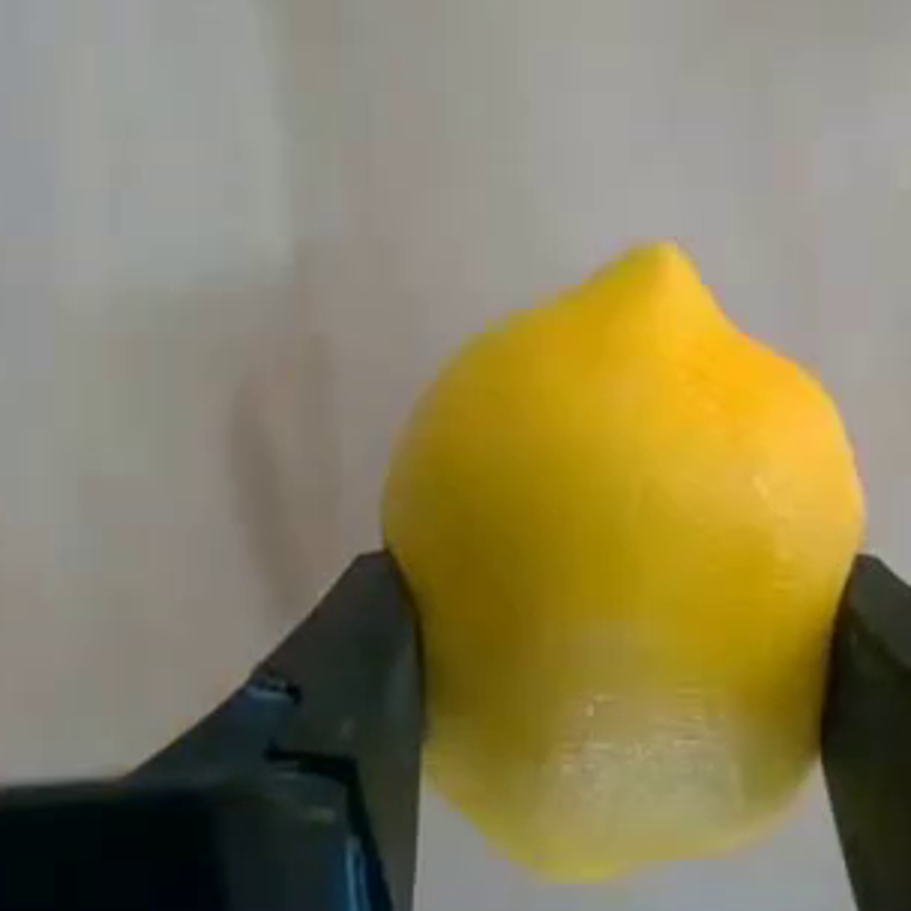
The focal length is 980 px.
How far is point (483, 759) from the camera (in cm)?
9.1
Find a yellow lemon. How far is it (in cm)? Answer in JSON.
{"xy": [624, 510], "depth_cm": 8.7}
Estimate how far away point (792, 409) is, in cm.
9.2
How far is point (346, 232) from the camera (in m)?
0.185
